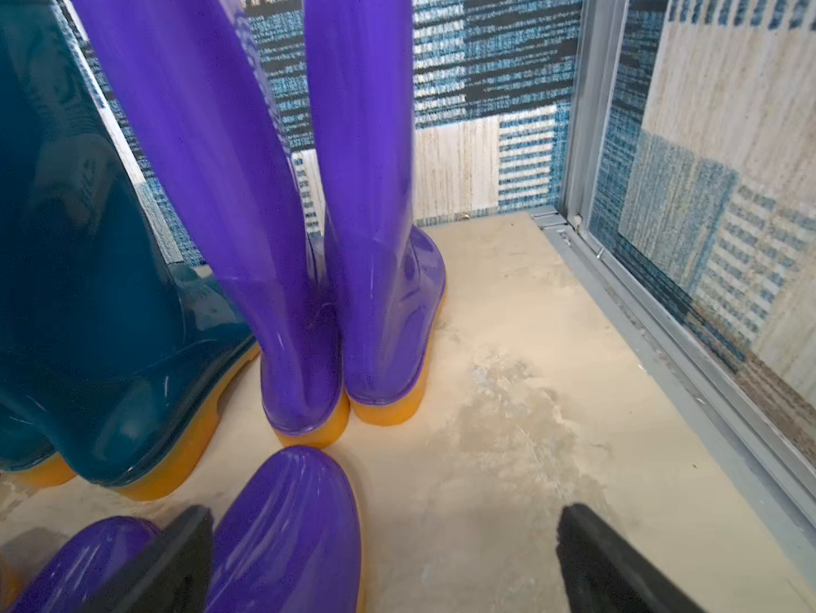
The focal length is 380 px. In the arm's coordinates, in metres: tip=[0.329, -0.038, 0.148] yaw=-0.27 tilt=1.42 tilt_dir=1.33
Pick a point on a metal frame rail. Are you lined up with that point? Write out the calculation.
Metal frame rail: at (728, 390)
Spot straight below the gripper: below the picture
Offset right in the picture ≈ 0.249 m
Offset up in the picture ≈ 0.169 m
Picture right, in the arm's axes = (cos(yaw), sin(yaw)) = (cos(-0.27), sin(-0.27)) = (0.964, -0.267)
Picture up, in the arm's axes = (-sin(yaw), cos(yaw)) = (0.267, 0.964)
Move = offset right × picture right + offset up × picture up = 0.249 × (0.964, -0.267) + 0.169 × (0.267, 0.964) = (0.285, 0.096) m
Target = tip + move = (0.329, -0.038) + (0.285, 0.096) = (0.614, 0.058) m
Distance to move = √(0.285² + 0.096²) = 0.301 m
Lined up (within 0.02 m)? 0.301 ≥ 0.02, so no
